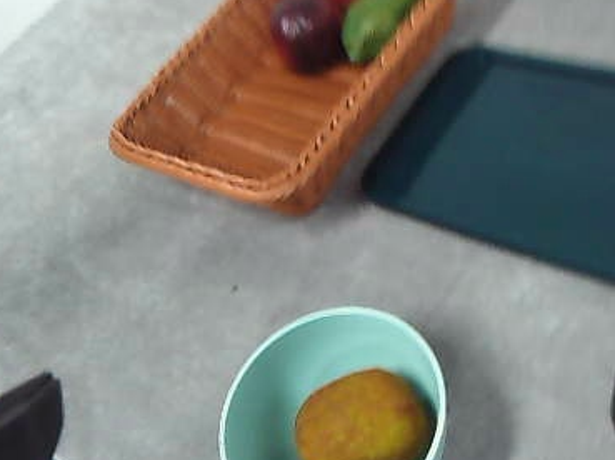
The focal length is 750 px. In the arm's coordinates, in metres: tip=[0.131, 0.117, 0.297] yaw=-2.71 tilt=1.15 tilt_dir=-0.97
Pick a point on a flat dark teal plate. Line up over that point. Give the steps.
Flat dark teal plate: pixel (607, 175)
Spot straight below the gripper: below the image
Offset right in the image: about 0.081 m
Offset up in the image: about 0.278 m
Image right, in the arm's axes = (cos(yaw), sin(yaw)) = (cos(-2.71), sin(-2.71)) = (-0.908, -0.418)
Image up, in the arm's axes = (-sin(yaw), cos(yaw)) = (0.418, -0.908)
Move = offset right * image right + offset up * image up = 0.081 * (-0.908, -0.418) + 0.278 * (0.418, -0.908) = (0.043, -0.286) m
New position = tip + move = (0.131, 0.117) + (0.043, -0.286) = (0.174, -0.169) m
Length of the move = sqrt(0.043^2 + (-0.286)^2) = 0.289 m
Lined up before moving (within 0.02 m)? 0.289 >= 0.02, so no
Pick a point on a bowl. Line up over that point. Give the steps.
Bowl: pixel (260, 399)
Spot straight below the gripper: below the image
Offset right in the image: about -0.129 m
Offset up in the image: about 0.142 m
Image right, in the arm's axes = (cos(yaw), sin(yaw)) = (cos(-2.71), sin(-2.71)) = (-0.908, -0.418)
Image up, in the arm's axes = (-sin(yaw), cos(yaw)) = (0.418, -0.908)
Move = offset right * image right + offset up * image up = -0.129 * (-0.908, -0.418) + 0.142 * (0.418, -0.908) = (0.176, -0.075) m
New position = tip + move = (0.131, 0.117) + (0.176, -0.075) = (0.307, 0.042) m
Length of the move = sqrt(0.176^2 + (-0.075)^2) = 0.191 m
Lined up before moving (within 0.02 m)? 0.191 >= 0.02, so no
